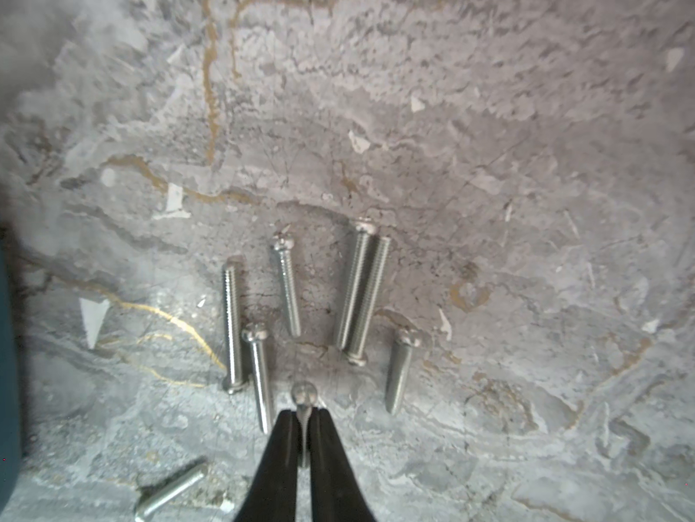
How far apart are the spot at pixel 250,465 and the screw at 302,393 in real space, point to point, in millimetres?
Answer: approximately 45 millimetres
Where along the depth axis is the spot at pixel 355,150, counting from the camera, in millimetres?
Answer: approximately 91 millimetres
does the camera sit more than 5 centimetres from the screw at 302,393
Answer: yes
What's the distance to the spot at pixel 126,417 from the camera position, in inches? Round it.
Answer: approximately 4 inches
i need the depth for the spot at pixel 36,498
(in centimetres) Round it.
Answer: approximately 11 centimetres
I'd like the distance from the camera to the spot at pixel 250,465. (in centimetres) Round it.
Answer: approximately 7 centimetres
